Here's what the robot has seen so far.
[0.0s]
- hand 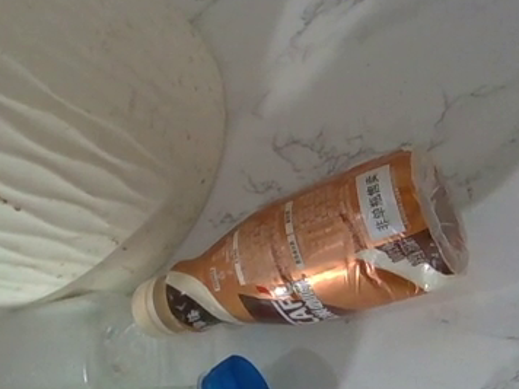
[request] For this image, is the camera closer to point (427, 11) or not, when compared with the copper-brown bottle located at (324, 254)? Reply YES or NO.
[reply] NO
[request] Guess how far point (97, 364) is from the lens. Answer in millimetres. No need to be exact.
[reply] 272mm
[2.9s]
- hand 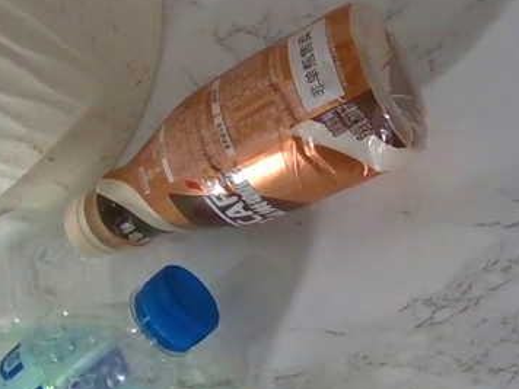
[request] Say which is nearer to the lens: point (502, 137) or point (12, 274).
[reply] point (502, 137)
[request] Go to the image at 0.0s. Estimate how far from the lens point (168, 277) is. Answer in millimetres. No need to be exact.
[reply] 284mm
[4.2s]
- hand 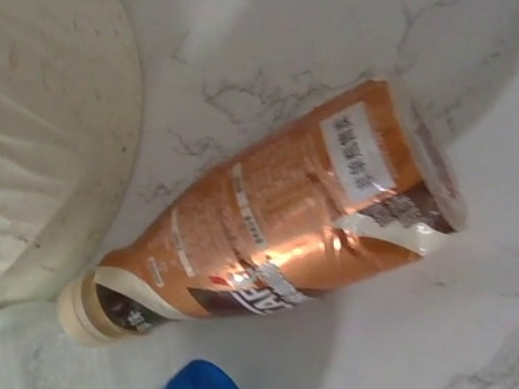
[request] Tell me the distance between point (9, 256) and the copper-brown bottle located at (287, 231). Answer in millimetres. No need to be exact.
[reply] 121mm
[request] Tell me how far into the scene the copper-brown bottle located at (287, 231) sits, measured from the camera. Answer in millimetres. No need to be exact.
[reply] 176mm
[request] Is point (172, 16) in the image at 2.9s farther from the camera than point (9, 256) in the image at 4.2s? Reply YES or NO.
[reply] YES
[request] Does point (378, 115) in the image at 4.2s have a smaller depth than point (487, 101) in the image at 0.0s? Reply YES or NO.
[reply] YES
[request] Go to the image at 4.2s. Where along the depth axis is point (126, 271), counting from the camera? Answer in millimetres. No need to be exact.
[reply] 218mm
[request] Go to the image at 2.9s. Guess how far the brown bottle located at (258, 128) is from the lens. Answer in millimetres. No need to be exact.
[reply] 193mm
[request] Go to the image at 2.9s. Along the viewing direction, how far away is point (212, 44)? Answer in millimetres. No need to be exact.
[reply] 288mm
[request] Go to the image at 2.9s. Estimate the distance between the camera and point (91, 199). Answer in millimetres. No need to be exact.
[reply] 255mm
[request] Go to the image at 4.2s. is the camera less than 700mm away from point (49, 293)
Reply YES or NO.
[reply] YES
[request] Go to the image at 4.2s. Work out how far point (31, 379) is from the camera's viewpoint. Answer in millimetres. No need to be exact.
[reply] 217mm
